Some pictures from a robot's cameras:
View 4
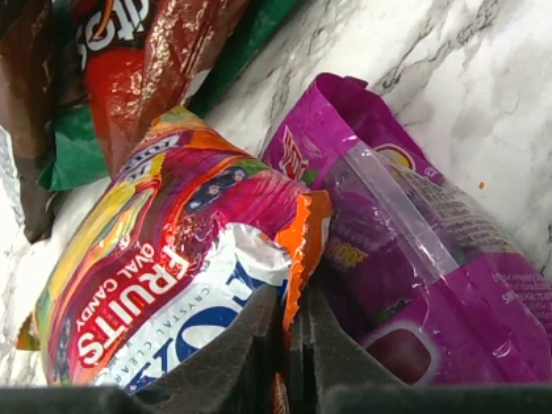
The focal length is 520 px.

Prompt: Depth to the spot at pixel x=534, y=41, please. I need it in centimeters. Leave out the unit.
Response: 18.3

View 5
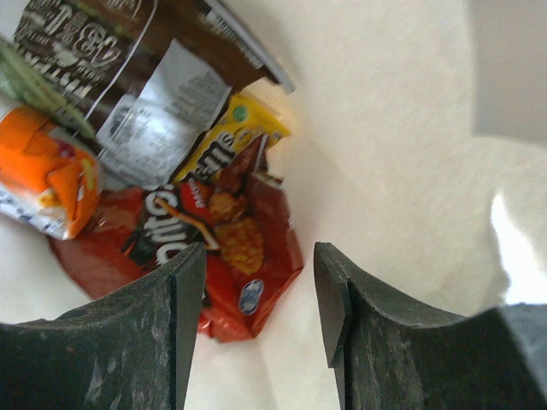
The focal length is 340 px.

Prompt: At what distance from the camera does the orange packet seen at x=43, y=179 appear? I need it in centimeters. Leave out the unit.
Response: 20.5

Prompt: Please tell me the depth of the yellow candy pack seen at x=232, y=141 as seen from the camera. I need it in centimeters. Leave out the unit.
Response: 32.5

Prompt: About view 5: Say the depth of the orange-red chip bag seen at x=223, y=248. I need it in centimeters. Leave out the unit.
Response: 30.0

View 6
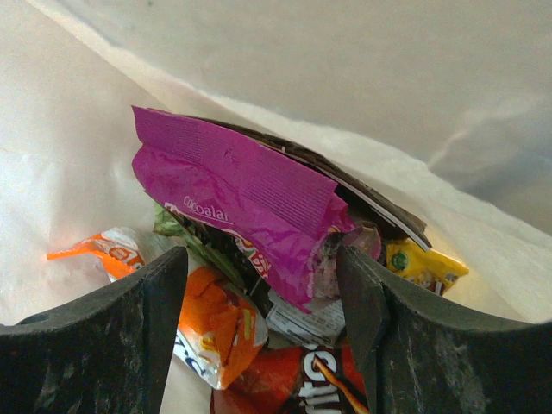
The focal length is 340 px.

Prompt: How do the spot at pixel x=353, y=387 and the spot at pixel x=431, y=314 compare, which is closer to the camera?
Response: spot at pixel x=431, y=314

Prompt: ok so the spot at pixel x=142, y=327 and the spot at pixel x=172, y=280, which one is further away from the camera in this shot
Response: spot at pixel x=172, y=280

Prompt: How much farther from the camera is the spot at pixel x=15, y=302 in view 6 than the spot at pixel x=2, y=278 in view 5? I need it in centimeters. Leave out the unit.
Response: 5.8

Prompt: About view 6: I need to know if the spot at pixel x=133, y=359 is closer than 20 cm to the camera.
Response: Yes.

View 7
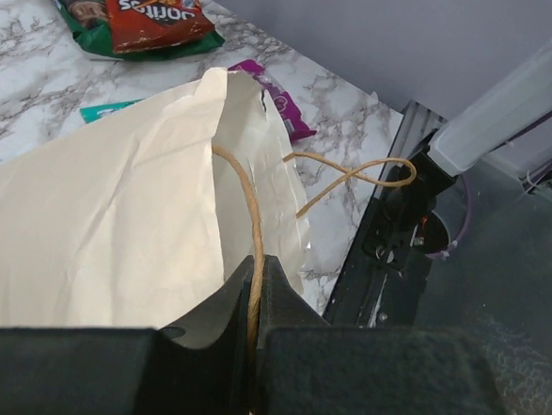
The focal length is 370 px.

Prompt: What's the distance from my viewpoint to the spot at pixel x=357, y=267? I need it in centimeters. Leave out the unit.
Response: 53.3

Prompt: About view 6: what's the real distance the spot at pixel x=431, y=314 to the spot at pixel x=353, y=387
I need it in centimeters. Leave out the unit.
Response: 16.5

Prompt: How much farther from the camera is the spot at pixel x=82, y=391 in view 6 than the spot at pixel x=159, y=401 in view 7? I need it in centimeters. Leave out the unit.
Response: 3.3

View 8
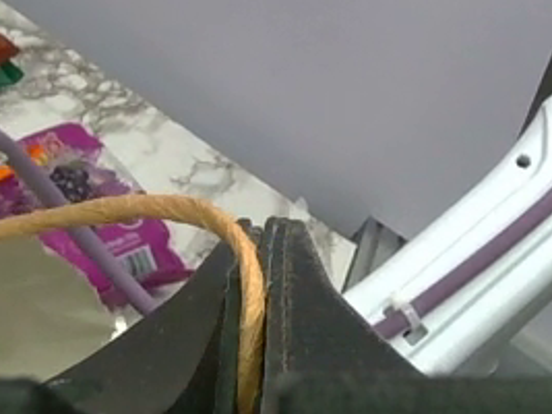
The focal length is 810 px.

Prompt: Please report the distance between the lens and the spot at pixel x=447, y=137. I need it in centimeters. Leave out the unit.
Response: 83.6

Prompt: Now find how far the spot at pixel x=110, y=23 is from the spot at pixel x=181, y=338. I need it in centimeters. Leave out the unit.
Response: 82.9

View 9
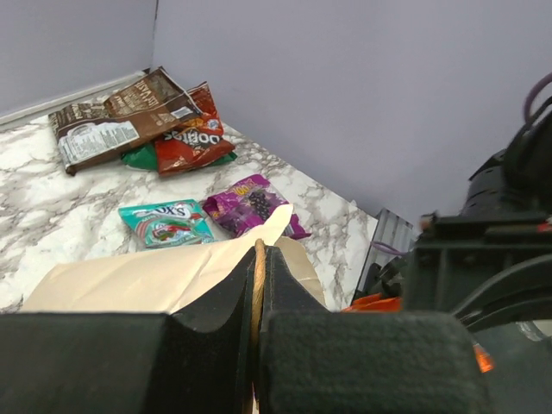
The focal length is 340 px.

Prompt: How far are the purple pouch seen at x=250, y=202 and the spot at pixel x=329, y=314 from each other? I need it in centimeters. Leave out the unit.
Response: 60.2

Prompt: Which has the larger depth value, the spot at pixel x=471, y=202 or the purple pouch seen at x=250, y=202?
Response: purple pouch seen at x=250, y=202

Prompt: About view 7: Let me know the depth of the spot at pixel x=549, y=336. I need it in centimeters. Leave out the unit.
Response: 57.2

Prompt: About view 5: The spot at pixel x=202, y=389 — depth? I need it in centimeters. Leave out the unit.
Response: 29.9

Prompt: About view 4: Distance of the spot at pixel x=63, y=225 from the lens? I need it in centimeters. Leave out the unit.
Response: 42.9

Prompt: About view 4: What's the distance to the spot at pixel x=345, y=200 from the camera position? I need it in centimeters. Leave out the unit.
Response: 15.9

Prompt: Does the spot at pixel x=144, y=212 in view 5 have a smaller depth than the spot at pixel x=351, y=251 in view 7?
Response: Yes.

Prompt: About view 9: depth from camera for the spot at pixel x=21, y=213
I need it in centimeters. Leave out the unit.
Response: 51.1

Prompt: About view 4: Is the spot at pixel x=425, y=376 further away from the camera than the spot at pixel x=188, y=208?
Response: No.

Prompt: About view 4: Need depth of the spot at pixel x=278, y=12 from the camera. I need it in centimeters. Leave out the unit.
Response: 26.4

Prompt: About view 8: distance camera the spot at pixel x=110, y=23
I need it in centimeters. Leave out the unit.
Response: 87.4

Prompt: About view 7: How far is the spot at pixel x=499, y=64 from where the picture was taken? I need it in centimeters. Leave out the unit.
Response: 65.8

